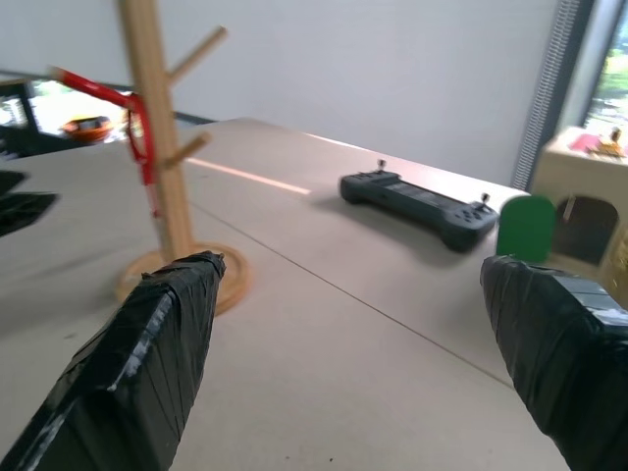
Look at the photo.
The point @ x=138, y=129 vs the spot at x=145, y=351, which is nearer the lens?
Answer: spot at x=145, y=351
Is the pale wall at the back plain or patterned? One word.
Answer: Plain
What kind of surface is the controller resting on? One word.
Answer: Table
how far the post @ x=159, y=147 from the spot at x=173, y=179
Use inches.
Answer: 1.1
Guess how far the post @ x=159, y=147 is from the lens. Use inches.
Answer: 12.1
Kindly provide the distance between the point @ x=138, y=129 and the spot at x=145, y=351. Use inches.
Answer: 11.2
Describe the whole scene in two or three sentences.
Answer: Two gripper fingers wrapped in shiny black material reach in from the bottom corners over a pale tabletop. A wooden stand with pegs and a red strap-like item hanging on it is on the left, and a dark handheld controller with two thumbsticks lies further back. On the right is a light tan box-like object with a green rounded flap next to a dark arched opening, with a window behind it.
